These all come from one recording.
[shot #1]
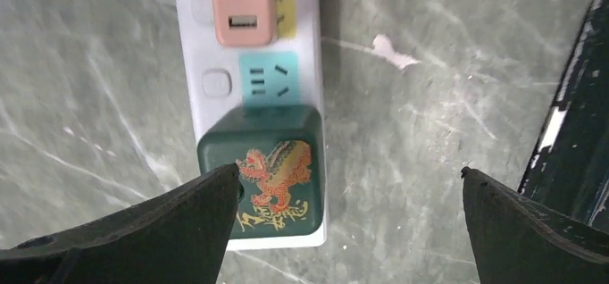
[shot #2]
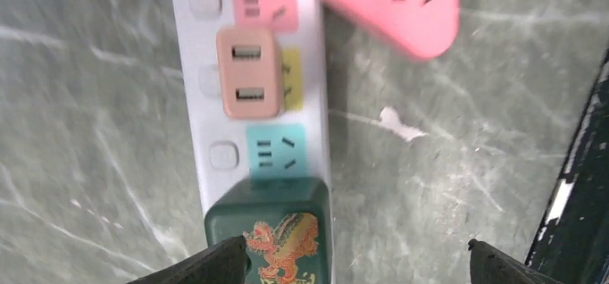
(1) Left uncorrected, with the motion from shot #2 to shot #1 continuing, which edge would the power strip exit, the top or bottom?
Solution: Top
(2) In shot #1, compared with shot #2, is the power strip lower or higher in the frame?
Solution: Higher
